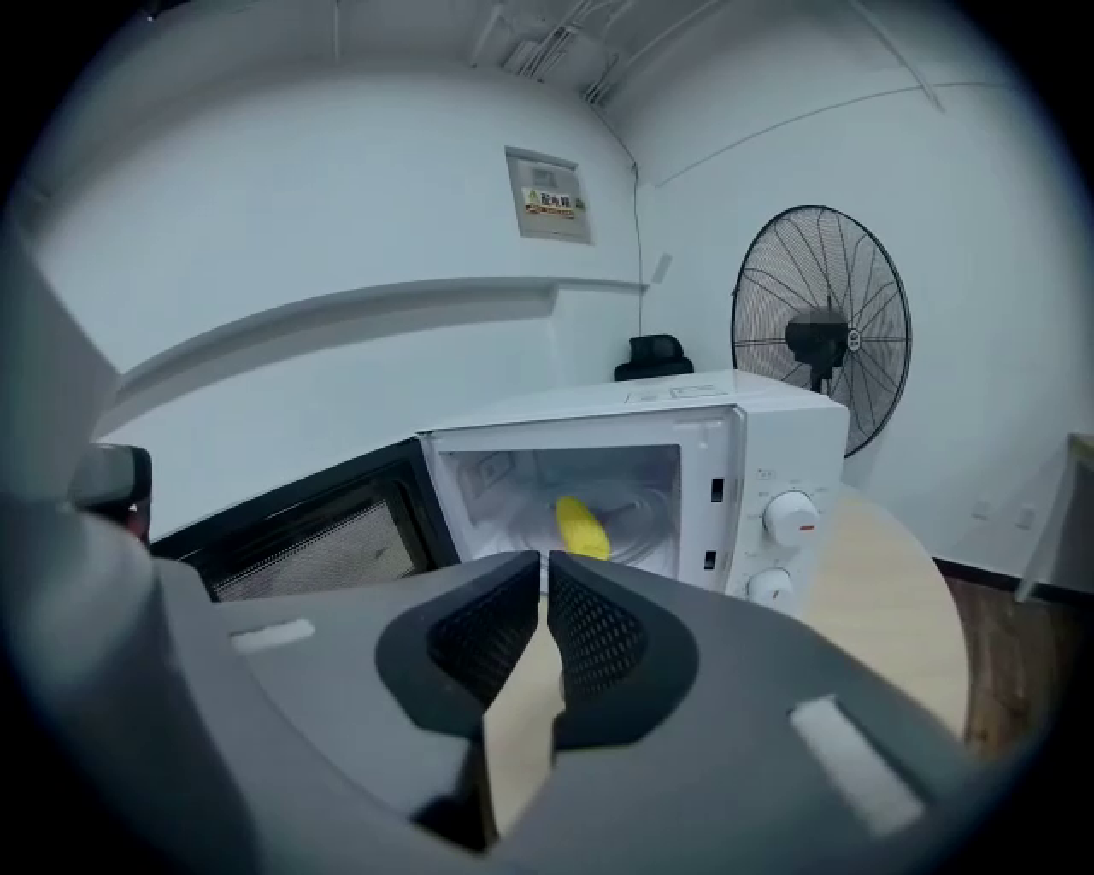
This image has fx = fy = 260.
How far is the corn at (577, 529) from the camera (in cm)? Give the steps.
True size ≈ 5.7 cm
Edges: (559, 534), (601, 524)
Apparent size = √((601 - 559)² + (534 - 524)²) = 43 px
Depth = focal length × true size / apparent size = 260 × 5.7 / 43 = 34.5 cm
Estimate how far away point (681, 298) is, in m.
1.308
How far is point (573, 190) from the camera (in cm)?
113.2
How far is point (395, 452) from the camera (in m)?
0.279
